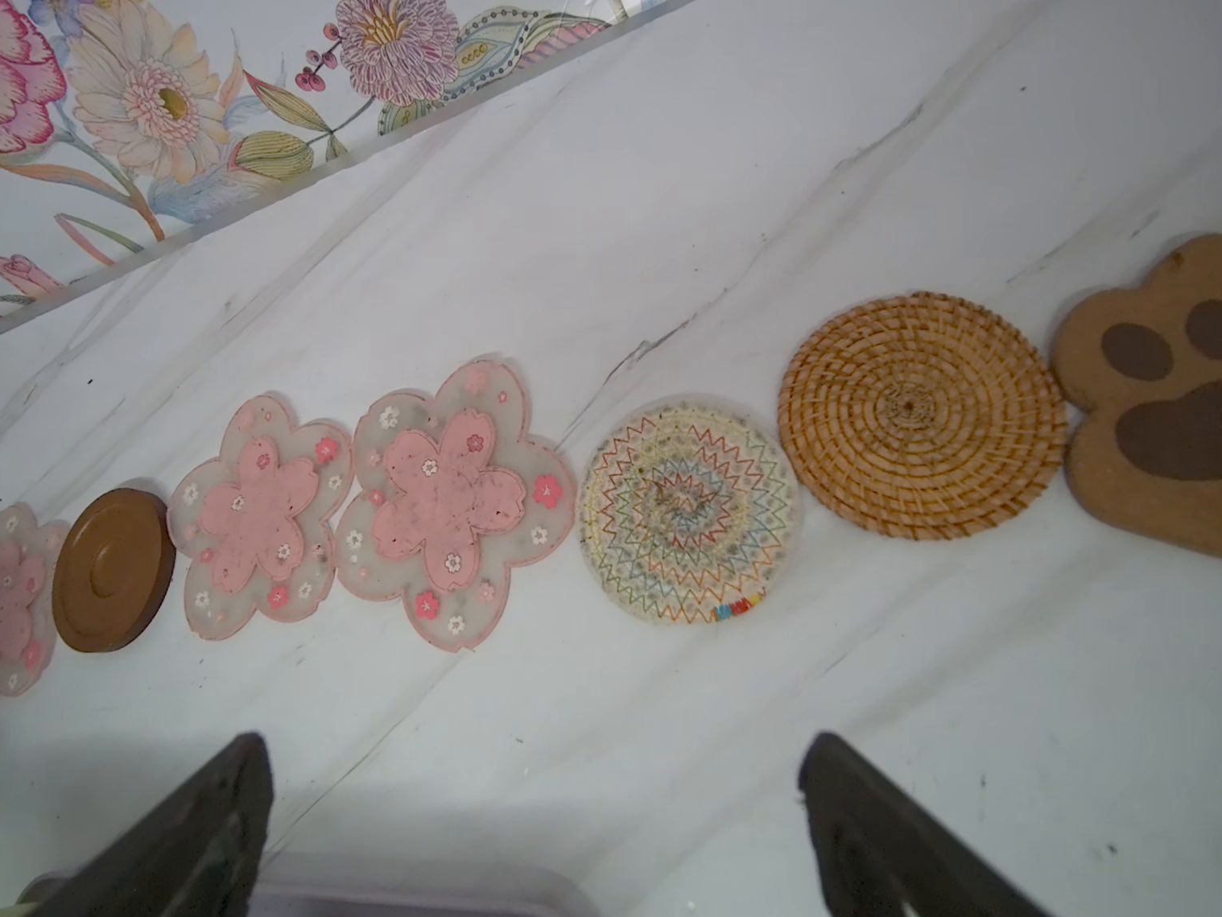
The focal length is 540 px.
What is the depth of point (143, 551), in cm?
38.0
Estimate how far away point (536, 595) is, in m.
0.283
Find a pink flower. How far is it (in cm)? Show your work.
Location: (398, 35)
Edges: (344, 52), (454, 52)
Size in the image = 454 - 344 = 110 px
Actual size ≈ 8.1 cm
Distance from the camera = focal length * actual size / size in the image = 540 * 8.1 / 110 = 39.8 cm
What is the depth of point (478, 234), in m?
0.361
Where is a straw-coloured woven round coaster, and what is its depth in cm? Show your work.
Location: (923, 407)
Edges: (866, 303), (976, 531)
Size in the image = sqrt((976 - 866)^2 + (531 - 303)^2) = 253 px
Actual size ≈ 10.6 cm
Distance from the camera = focal length * actual size / size in the image = 540 * 10.6 / 253 = 22.6 cm
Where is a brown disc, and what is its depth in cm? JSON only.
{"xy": [118, 551], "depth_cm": 39.0}
